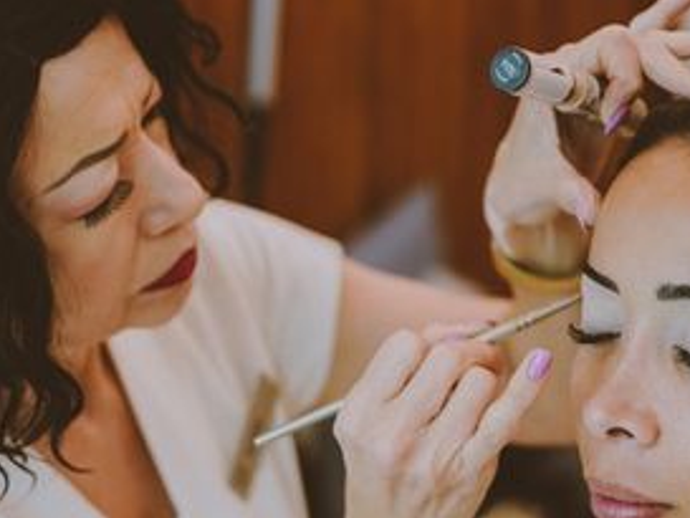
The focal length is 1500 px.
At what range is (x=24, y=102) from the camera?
2.71ft

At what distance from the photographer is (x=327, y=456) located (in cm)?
116

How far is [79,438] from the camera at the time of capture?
1060mm

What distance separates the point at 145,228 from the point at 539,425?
29 centimetres

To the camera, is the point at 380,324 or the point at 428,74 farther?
the point at 428,74

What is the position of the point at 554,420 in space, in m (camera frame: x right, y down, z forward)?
(0.13, 0.10, 0.97)

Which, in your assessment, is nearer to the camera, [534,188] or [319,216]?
[534,188]

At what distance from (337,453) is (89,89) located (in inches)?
15.8

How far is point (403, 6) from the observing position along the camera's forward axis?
70.2 inches

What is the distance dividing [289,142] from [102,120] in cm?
70

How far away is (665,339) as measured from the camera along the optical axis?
0.77 m

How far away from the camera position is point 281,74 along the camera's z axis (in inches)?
59.0

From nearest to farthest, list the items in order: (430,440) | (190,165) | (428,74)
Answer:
(430,440)
(190,165)
(428,74)

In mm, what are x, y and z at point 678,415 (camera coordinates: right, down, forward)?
(169, 79, 769)

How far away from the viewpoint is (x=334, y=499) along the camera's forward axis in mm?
1144

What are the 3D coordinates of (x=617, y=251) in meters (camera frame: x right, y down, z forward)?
(0.14, 0.00, 0.79)

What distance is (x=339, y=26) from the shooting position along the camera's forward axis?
1.87m

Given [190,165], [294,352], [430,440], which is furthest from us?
[294,352]

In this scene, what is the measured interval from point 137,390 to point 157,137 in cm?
25

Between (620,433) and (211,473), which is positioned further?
(211,473)

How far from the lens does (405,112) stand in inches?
54.6

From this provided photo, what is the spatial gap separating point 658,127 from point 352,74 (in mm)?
990

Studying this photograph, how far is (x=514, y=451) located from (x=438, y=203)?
1.06ft
